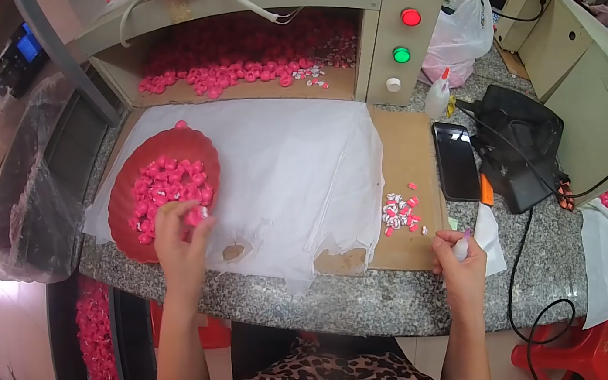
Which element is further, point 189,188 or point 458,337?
point 189,188

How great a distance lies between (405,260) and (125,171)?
55.2 centimetres

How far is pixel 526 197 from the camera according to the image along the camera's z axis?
14.47 inches

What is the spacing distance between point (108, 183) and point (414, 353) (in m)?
1.242

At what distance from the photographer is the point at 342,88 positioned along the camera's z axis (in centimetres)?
50.8

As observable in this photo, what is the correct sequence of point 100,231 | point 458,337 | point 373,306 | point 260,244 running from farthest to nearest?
point 100,231
point 260,244
point 373,306
point 458,337

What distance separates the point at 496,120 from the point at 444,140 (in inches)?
50.10

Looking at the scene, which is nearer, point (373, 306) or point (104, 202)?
point (373, 306)

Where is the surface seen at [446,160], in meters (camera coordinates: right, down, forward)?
(0.933, -0.218, 1.588)

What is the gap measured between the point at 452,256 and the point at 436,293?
9.5cm

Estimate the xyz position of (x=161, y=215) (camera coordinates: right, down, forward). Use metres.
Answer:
(-0.172, 0.026, 0.288)

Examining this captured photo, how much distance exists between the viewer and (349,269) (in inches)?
14.68

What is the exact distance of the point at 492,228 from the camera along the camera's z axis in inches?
14.47

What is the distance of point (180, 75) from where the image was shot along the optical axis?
57.0 cm

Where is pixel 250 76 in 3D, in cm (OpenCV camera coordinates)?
(-11.7, -24.3, 52.6)

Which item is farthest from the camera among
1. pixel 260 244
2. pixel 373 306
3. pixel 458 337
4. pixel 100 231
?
pixel 100 231

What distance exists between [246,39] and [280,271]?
53.1 cm

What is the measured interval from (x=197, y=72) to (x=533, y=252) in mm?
809

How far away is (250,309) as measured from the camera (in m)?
0.375

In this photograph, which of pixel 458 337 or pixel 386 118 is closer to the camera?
pixel 458 337

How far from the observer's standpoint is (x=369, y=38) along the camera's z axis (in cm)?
36.7

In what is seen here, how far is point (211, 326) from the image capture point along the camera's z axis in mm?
908

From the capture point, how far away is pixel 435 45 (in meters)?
0.502
